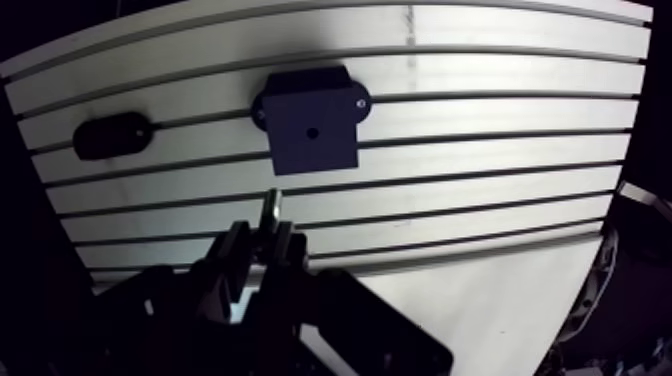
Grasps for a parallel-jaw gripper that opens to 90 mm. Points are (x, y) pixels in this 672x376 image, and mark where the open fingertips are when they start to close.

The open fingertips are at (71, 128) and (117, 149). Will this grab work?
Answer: No

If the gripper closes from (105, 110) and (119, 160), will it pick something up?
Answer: Yes

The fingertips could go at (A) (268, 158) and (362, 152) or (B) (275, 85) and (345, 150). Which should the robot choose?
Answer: A

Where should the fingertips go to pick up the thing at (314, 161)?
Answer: [[262, 124], [361, 114]]

